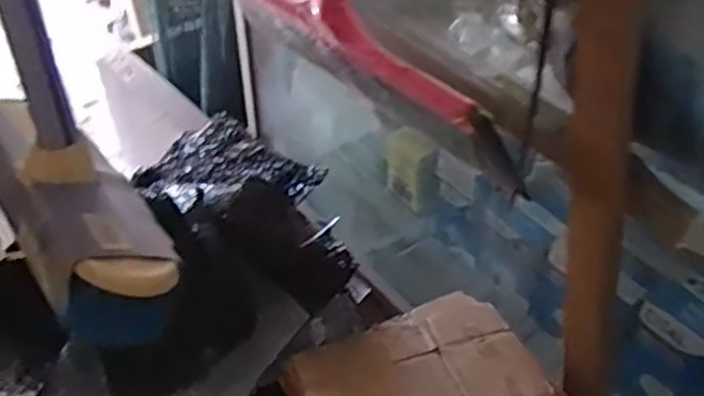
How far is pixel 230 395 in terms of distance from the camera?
600mm

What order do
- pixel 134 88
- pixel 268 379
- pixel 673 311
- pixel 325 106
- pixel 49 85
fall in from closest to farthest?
1. pixel 49 85
2. pixel 673 311
3. pixel 268 379
4. pixel 325 106
5. pixel 134 88

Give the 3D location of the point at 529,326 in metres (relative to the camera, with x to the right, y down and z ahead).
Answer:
(0.215, 0.156, 0.813)

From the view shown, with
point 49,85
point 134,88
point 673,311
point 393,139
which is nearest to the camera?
point 49,85

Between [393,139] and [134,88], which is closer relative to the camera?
[393,139]

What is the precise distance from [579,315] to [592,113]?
183mm

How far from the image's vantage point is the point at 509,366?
1.980 feet

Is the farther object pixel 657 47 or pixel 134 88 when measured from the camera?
pixel 134 88

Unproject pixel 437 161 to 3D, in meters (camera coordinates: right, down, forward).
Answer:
(0.093, -0.040, 0.732)

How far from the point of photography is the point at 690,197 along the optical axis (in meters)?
0.495

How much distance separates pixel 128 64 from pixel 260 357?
89.3 cm

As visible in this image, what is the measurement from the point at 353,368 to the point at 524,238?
0.205m

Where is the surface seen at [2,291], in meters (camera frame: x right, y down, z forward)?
(-0.312, 0.084, 0.648)

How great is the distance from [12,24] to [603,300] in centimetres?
45.8

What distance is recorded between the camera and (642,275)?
22.06 inches

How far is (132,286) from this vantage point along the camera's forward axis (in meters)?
0.368

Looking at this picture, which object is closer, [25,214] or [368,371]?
[25,214]

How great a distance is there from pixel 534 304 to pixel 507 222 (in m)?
0.088

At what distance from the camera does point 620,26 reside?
1.449 ft

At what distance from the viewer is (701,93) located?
43.1cm

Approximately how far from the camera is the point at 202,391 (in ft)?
2.001

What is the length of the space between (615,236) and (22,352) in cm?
50.9

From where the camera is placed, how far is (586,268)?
1.794ft
